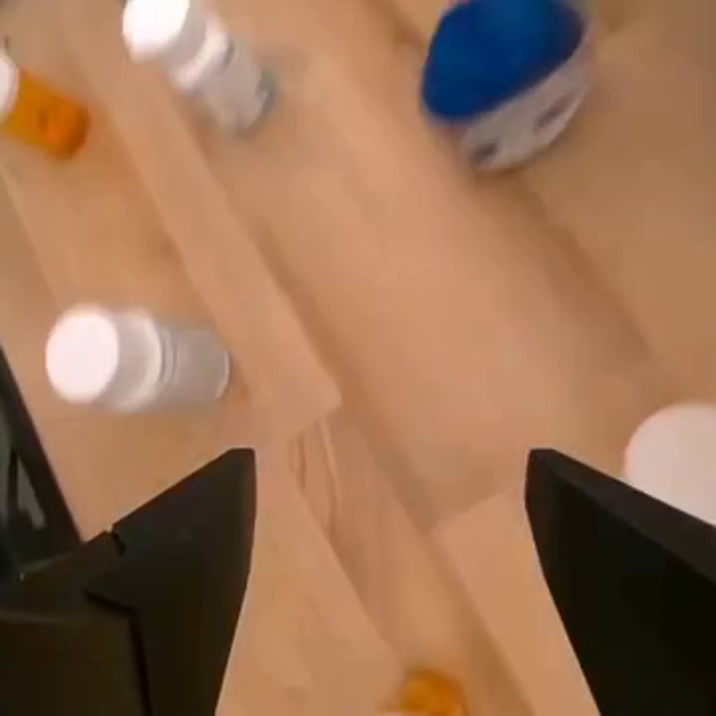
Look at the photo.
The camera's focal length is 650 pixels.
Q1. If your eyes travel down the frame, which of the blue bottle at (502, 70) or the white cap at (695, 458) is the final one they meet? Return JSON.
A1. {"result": "the white cap"}

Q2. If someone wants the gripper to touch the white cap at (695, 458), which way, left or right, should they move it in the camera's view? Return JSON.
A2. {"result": "right"}

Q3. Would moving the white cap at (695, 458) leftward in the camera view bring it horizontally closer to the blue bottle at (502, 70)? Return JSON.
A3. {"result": "yes"}

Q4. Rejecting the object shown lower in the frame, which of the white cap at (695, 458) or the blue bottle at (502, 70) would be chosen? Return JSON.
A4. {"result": "the blue bottle"}

